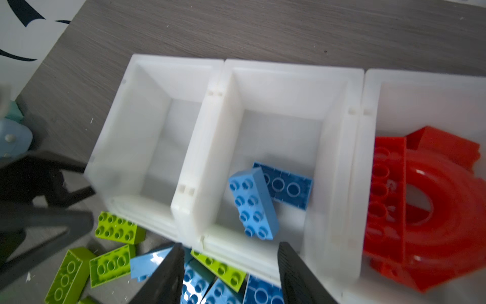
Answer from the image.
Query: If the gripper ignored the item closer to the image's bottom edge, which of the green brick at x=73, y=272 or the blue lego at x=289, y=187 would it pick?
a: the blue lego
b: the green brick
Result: a
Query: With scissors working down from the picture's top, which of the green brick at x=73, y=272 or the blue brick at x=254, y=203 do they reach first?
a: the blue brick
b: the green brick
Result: a
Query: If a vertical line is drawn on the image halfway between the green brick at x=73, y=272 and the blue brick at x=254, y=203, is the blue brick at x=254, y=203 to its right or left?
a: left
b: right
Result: b
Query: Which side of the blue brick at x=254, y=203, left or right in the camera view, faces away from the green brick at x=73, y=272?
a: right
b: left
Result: a
